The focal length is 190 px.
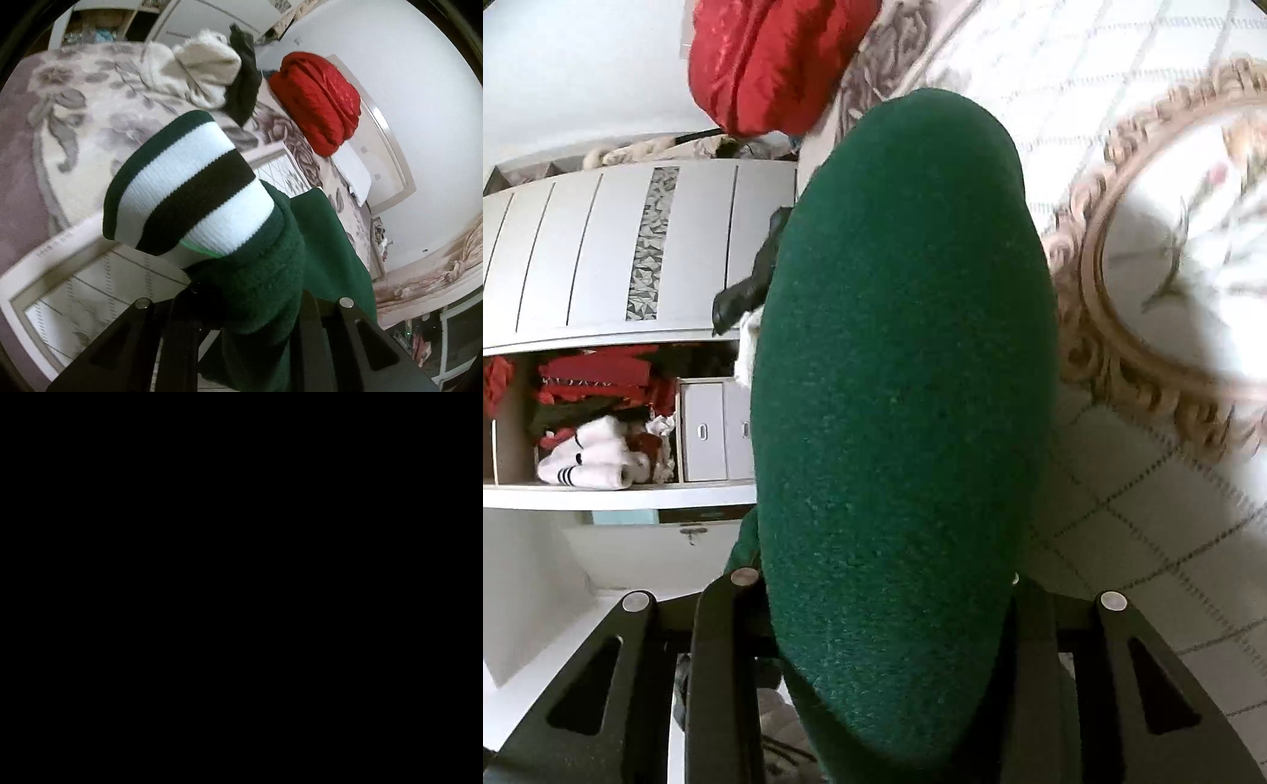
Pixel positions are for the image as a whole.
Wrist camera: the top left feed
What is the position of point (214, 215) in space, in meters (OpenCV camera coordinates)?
(-0.008, 0.003, 0.055)

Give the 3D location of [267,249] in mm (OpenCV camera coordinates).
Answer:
(8, 15, 61)

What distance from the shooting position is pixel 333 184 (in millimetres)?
941

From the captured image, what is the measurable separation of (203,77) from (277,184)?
35.4cm

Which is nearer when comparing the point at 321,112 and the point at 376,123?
the point at 321,112

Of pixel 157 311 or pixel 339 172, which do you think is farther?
pixel 339 172

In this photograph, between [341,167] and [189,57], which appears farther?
[341,167]

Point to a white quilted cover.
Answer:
[75, 305]

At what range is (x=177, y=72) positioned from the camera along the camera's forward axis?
1.176ft

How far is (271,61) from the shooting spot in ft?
4.918

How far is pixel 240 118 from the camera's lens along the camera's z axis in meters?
0.512

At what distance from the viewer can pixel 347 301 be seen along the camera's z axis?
67 mm

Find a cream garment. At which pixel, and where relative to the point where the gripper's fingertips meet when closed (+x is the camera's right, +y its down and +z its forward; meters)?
[196, 70], offset (-0.113, -0.365, 0.229)

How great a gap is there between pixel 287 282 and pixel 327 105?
1017 mm

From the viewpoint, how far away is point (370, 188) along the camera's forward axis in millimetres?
1413

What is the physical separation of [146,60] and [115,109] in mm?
184

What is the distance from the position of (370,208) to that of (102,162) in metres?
1.918

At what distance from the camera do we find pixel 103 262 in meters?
0.179

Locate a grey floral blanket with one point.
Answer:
(75,105)

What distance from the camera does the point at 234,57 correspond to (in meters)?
0.326

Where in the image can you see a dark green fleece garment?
[325, 241]
